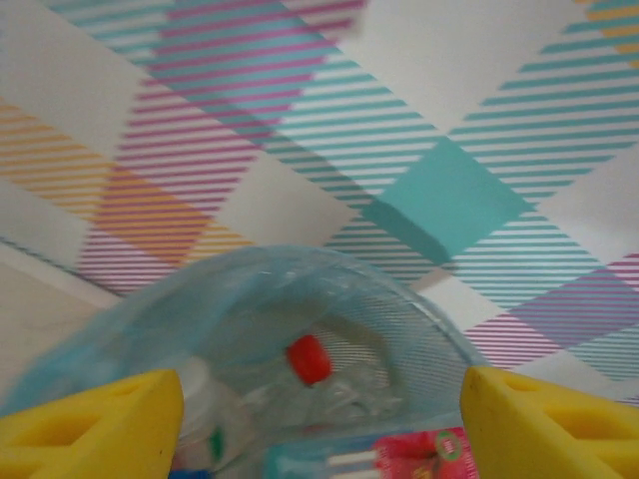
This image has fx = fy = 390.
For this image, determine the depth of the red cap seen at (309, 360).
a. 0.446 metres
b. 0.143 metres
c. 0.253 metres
c. 0.253 metres
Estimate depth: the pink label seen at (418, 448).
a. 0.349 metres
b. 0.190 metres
b. 0.190 metres
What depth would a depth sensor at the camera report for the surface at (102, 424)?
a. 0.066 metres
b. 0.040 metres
a. 0.066 metres
